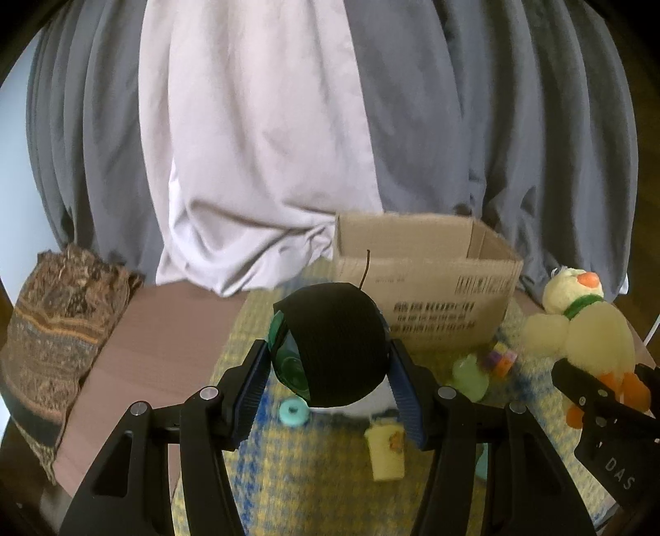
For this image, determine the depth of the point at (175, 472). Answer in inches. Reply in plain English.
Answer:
In camera coordinates, the point at (175, 472) has a depth of 7.6 in.
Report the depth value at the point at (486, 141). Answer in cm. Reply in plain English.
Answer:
Measured from the camera, the point at (486, 141) is 40.6 cm away.
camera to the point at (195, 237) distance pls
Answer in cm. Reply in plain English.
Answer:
Looking through the camera, the point at (195, 237) is about 41.0 cm away.
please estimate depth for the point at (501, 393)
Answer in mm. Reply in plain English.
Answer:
In camera coordinates, the point at (501, 393) has a depth of 256 mm.
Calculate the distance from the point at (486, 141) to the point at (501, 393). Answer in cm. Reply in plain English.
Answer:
Measured point to point, the point at (486, 141) and the point at (501, 393) are 48.4 cm apart.
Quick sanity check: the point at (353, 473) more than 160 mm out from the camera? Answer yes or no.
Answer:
yes
